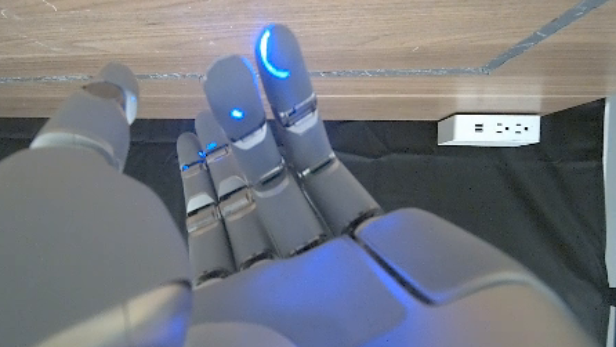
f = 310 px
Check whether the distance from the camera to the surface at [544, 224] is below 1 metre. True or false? True
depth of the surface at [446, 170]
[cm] It's 67.1 centimetres away.
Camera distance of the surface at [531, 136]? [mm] Estimated at 626 millimetres.
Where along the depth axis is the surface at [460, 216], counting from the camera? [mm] Roughly 663 millimetres from the viewpoint.
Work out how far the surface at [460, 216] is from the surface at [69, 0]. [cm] About 68.3 centimetres.
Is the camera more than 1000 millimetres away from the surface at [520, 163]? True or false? False
